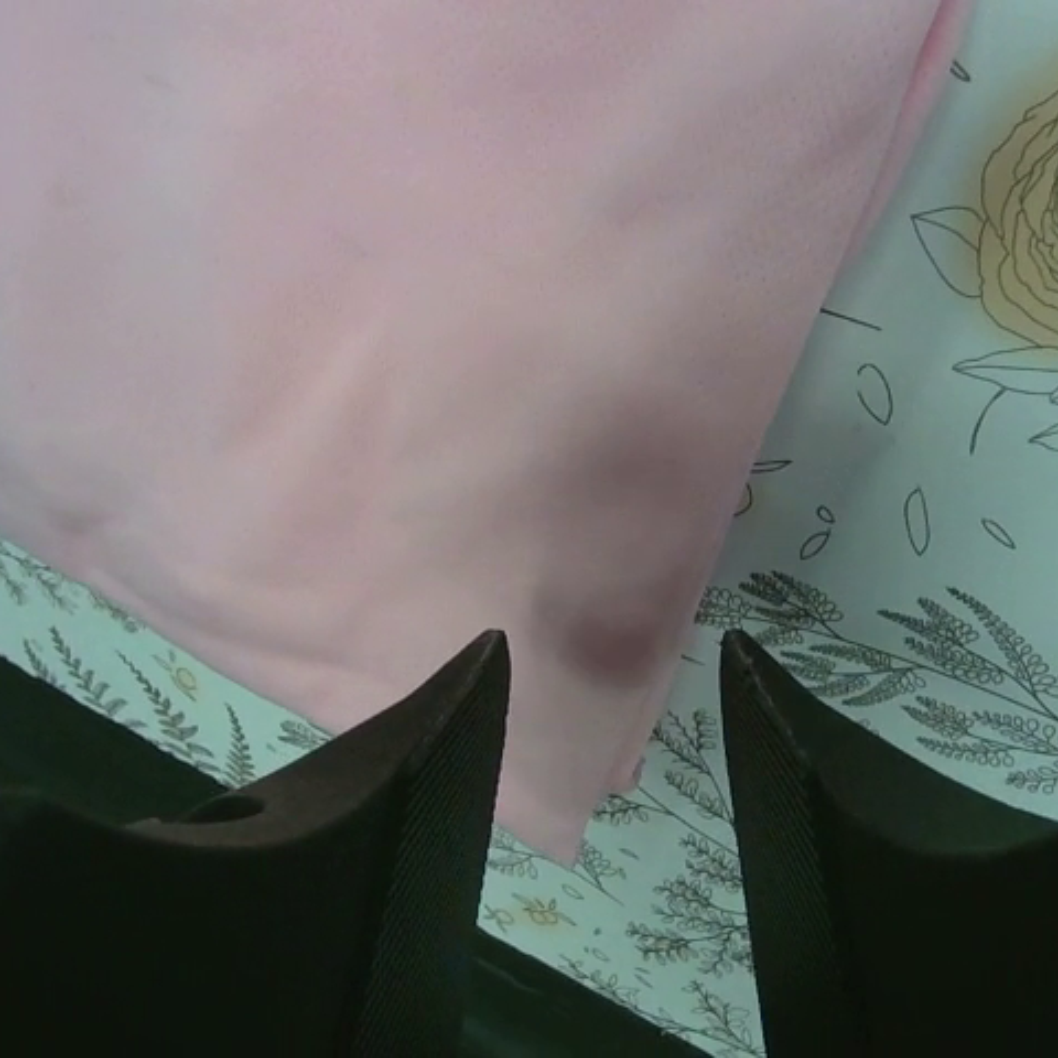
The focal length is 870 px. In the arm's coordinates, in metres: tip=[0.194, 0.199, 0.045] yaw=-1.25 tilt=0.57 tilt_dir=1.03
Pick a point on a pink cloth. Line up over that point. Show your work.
Pink cloth: pixel (362, 331)
Going straight down, the gripper lands at: (650, 600)
Error right in the picture ~ -0.054 m
Error up in the picture ~ 0.047 m
Picture right, in the arm's axes = (cos(yaw), sin(yaw)) = (cos(-1.25), sin(-1.25)) = (0.315, -0.949)
Picture up, in the arm's axes = (-sin(yaw), cos(yaw)) = (0.949, 0.315)
Move = error right * picture right + error up * picture up = -0.054 * (0.315, -0.949) + 0.047 * (0.949, 0.315) = (0.028, 0.066) m
Target = tip + move = (0.194, 0.199) + (0.028, 0.066) = (0.222, 0.265) m
Length of the move = sqrt(0.028**2 + 0.066**2) = 0.072 m
Already lined up (within 0.02 m)? 0.072 >= 0.02, so no
